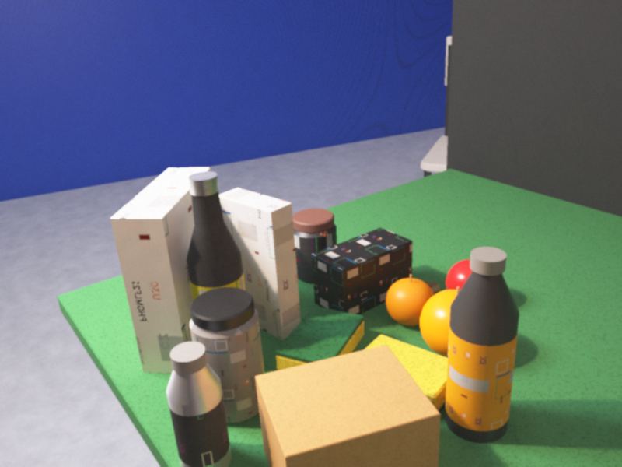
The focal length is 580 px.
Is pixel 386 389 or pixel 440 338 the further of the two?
pixel 440 338

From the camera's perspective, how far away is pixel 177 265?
0.64 m

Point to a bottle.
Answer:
[481, 351]

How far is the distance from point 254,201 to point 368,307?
216mm

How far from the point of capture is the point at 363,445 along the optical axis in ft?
1.48

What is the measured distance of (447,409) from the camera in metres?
0.57

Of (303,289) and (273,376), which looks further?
(303,289)

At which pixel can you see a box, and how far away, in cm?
(266,256), 68.8 cm

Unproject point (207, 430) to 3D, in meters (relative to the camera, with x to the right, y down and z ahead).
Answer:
(-0.091, 0.174, 0.510)

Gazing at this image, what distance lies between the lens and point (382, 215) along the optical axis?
3.541ft

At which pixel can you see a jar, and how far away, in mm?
(312, 238), 817 mm

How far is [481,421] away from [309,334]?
224 mm

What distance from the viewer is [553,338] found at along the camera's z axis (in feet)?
2.28

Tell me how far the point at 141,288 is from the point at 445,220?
59.6cm

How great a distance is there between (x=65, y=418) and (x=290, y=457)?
4.645 ft

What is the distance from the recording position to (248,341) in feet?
1.84

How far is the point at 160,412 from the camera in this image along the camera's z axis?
24.25 inches

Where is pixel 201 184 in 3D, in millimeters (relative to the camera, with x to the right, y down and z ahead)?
(-111, -50, 590)

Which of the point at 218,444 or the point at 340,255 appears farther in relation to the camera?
the point at 340,255

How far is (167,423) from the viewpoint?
1.965 feet
